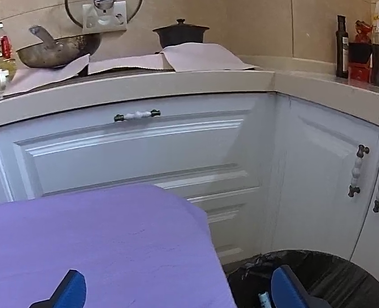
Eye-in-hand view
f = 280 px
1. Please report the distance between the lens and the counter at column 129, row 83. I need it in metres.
0.654
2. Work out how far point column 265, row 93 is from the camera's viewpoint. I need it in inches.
30.9
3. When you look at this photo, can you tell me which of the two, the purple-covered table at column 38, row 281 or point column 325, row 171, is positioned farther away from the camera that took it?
point column 325, row 171
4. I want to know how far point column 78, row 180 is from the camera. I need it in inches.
27.9
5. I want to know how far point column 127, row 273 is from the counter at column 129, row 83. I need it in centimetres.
49.5
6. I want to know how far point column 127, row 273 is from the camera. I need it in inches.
10.7
